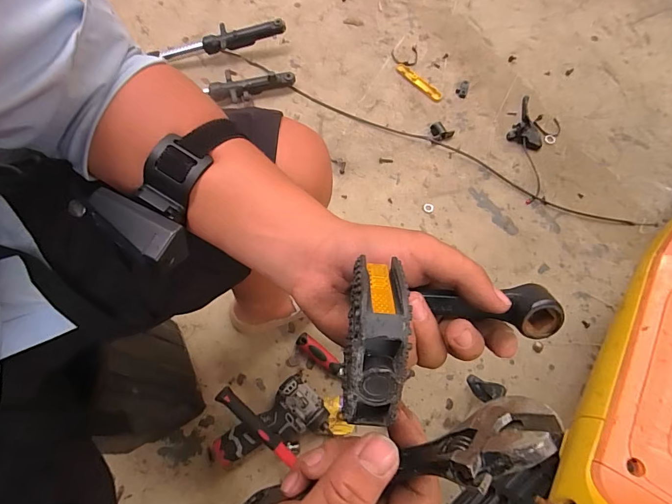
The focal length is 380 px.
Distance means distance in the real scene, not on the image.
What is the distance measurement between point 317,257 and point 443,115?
3.032 feet

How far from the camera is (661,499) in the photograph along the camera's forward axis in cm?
45.2

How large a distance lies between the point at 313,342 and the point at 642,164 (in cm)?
96.9

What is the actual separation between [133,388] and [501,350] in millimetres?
511

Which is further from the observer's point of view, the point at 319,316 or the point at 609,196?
the point at 609,196

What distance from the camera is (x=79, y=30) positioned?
24.1 centimetres

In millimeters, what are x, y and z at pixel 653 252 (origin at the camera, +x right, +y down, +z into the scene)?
(503, 1, 618)

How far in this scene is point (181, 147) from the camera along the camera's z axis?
0.863 feet

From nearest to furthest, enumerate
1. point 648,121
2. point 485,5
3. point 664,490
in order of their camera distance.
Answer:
1. point 664,490
2. point 648,121
3. point 485,5

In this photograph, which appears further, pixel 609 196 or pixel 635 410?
pixel 609 196

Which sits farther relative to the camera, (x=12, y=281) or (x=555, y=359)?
(x=555, y=359)

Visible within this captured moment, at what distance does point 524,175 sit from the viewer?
983 millimetres

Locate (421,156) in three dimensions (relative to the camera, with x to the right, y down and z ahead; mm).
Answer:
(220, -246, 999)

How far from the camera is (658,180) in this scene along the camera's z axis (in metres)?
0.997

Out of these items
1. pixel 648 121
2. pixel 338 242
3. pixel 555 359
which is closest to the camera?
pixel 338 242

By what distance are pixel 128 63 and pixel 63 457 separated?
0.339m

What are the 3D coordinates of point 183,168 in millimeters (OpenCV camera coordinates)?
(-104, -57, 260)

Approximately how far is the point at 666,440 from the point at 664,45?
1237 millimetres

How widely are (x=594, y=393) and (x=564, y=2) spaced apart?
126.3 centimetres

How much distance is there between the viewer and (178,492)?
734mm

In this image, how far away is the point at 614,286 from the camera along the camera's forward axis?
89.0 cm

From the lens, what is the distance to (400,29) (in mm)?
1149

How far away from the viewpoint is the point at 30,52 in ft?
0.710
